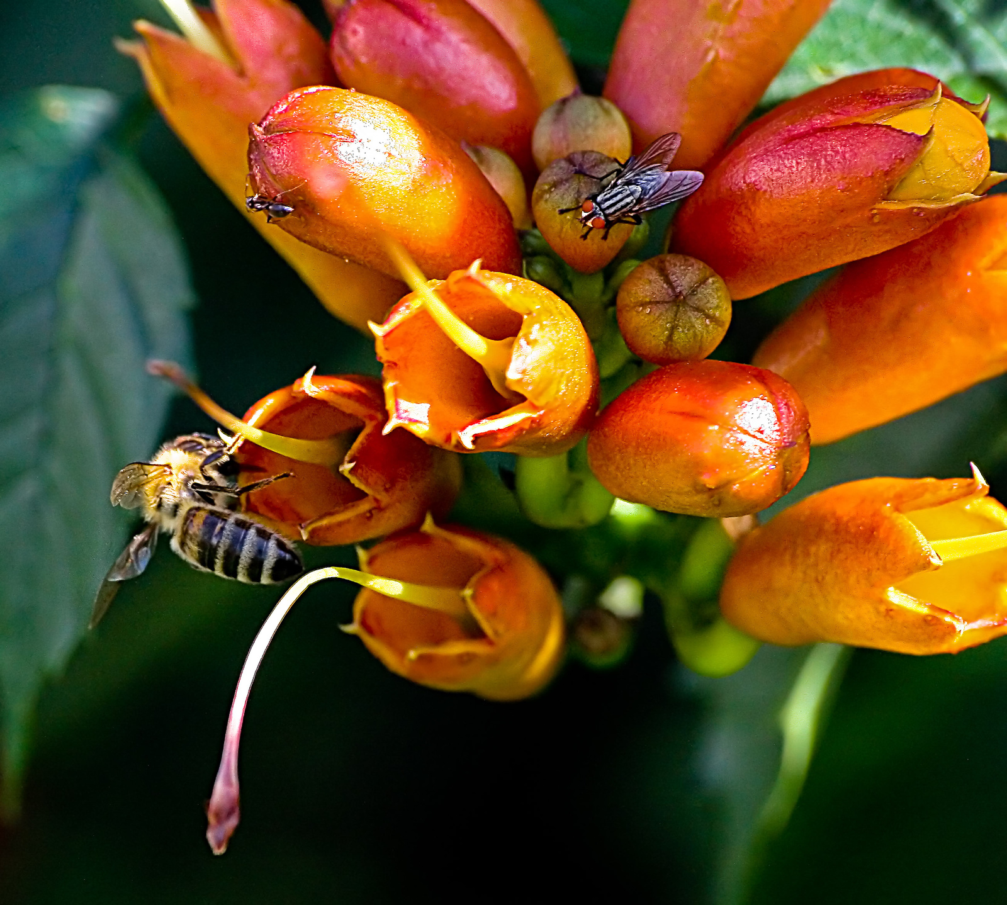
(1) Tell me the distance from the viewpoint to the small black fly at (639, 187). Use centimetres. Number only.
Solution: 10.0
